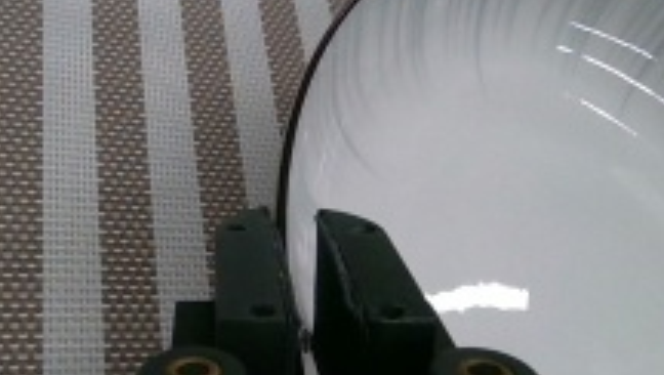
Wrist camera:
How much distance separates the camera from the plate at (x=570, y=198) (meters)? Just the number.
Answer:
0.185
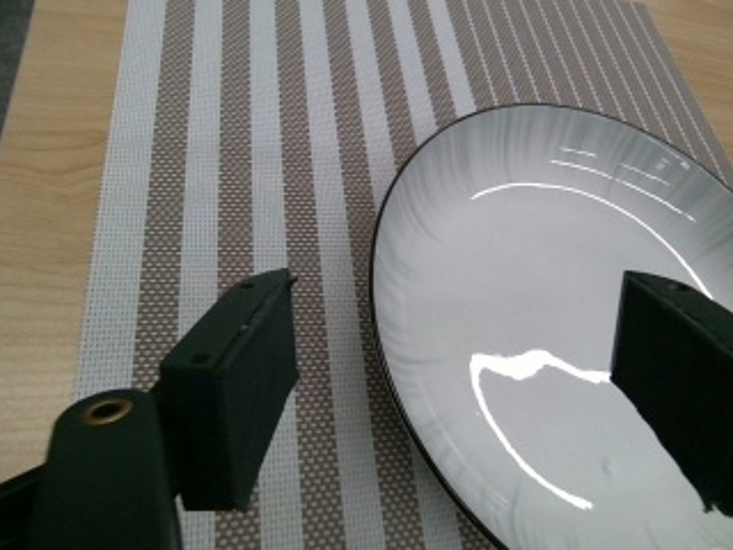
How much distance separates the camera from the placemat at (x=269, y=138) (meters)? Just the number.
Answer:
0.196
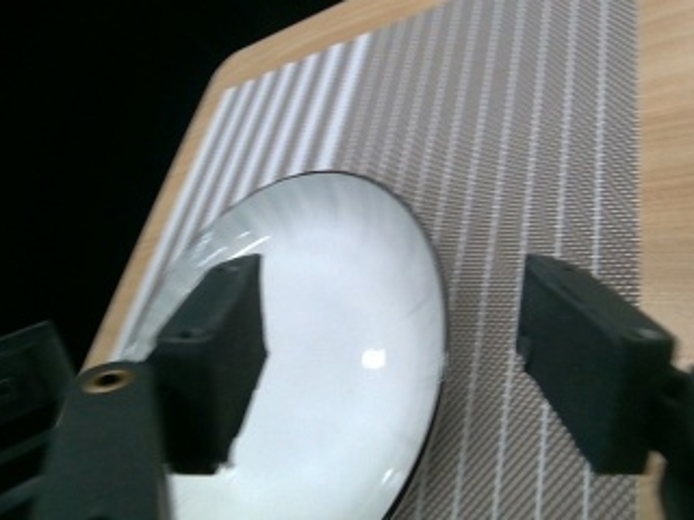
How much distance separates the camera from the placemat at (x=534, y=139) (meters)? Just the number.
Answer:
0.198
